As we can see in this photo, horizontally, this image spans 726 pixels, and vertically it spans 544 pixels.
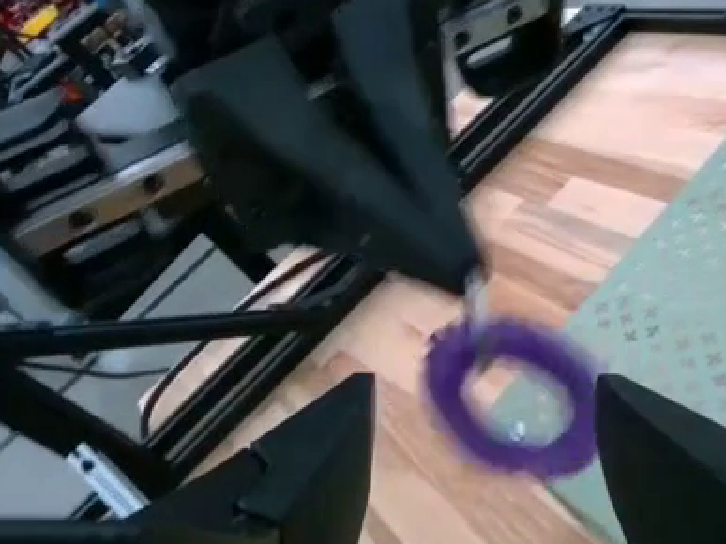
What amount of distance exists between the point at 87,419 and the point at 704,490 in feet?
1.93

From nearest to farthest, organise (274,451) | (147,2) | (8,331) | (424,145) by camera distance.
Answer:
(274,451) < (424,145) < (147,2) < (8,331)

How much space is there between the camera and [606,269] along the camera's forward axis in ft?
1.63

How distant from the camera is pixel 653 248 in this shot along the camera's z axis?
312 mm

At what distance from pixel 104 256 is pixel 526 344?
0.13 m

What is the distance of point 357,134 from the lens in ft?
0.58

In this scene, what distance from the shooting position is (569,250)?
0.53m

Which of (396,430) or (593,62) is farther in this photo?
(593,62)

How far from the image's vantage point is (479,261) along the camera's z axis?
0.428 feet

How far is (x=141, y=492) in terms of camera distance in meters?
0.59

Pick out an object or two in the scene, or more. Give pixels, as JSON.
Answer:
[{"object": "purple band", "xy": [513, 398]}]

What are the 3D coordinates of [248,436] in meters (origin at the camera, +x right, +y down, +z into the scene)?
(-0.111, 0.163, 0.614)

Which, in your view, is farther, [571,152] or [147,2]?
[571,152]

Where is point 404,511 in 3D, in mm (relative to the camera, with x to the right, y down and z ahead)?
(32, 181, 454)

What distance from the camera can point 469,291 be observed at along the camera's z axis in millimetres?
130

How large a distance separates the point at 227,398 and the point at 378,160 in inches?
20.84

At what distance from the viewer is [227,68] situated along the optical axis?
0.15m
